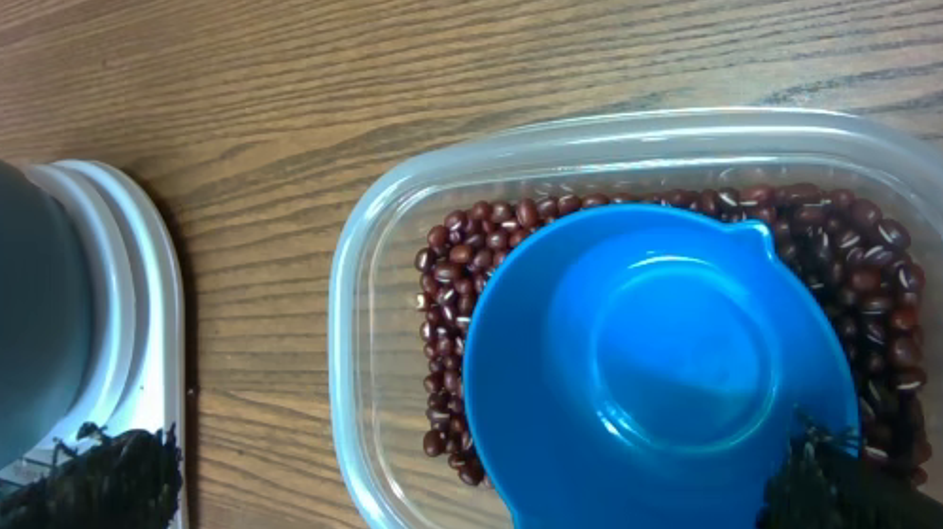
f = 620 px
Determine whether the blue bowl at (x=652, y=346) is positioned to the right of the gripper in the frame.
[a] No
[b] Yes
[b] Yes
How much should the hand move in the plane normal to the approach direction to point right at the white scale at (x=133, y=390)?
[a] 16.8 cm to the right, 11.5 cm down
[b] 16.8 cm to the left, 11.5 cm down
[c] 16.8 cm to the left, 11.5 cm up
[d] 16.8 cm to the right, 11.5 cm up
[b] 16.8 cm to the left, 11.5 cm down
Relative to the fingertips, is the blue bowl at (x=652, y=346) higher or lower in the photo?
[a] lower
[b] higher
[b] higher
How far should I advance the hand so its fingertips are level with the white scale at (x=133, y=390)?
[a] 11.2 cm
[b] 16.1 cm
[b] 16.1 cm
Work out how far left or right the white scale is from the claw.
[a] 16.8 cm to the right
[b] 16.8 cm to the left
[b] 16.8 cm to the left
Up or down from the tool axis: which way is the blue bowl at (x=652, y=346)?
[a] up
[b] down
[b] down
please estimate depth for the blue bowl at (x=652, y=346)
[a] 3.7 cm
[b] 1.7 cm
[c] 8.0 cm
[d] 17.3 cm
[d] 17.3 cm
